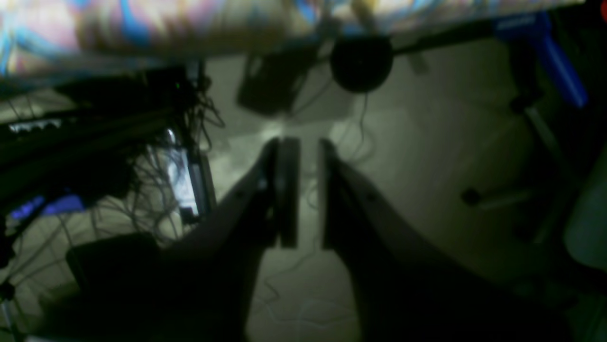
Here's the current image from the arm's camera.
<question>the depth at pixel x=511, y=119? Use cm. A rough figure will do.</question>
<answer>33 centimeters</answer>
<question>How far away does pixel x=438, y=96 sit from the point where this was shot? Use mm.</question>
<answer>334 millimeters</answer>
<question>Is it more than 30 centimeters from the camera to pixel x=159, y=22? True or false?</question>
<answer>false</answer>
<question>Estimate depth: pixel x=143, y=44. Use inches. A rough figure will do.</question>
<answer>5 inches</answer>
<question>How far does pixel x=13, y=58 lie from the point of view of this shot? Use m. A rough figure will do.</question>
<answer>0.13 meters</answer>
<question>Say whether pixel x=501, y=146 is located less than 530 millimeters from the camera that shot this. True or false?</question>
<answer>true</answer>
